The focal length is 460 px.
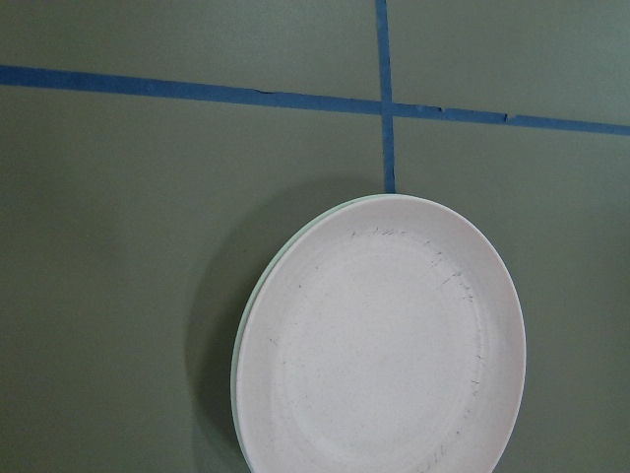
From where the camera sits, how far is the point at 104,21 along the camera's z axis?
255 millimetres

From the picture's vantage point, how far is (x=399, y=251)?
0.329 m

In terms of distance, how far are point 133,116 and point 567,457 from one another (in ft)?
1.575

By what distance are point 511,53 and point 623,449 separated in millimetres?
423

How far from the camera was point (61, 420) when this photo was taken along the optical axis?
0.811ft

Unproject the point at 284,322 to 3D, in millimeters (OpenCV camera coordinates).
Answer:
(-20, 54, 295)

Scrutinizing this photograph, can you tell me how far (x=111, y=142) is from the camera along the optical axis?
25.7 cm

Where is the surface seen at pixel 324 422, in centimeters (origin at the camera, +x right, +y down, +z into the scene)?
(0.6, 12.3, 30.7)

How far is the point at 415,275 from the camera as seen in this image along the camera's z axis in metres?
0.337

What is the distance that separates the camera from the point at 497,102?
0.393 meters

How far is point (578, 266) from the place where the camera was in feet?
1.461

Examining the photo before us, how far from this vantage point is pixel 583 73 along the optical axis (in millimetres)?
446

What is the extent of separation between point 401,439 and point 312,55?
27.9cm

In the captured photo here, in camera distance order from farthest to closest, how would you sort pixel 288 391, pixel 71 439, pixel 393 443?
pixel 393 443, pixel 288 391, pixel 71 439

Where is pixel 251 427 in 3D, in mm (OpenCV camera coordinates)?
(-38, 111, 271)

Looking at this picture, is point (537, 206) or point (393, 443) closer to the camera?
point (393, 443)

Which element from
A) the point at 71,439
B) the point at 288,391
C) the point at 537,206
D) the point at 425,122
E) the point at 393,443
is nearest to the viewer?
the point at 71,439

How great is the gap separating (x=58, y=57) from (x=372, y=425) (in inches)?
11.84

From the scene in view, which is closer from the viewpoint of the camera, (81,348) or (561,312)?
(81,348)

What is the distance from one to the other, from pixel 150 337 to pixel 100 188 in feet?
0.293

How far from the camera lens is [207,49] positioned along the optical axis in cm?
28.1

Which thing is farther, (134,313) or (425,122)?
(425,122)

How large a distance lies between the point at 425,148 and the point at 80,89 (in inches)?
9.47
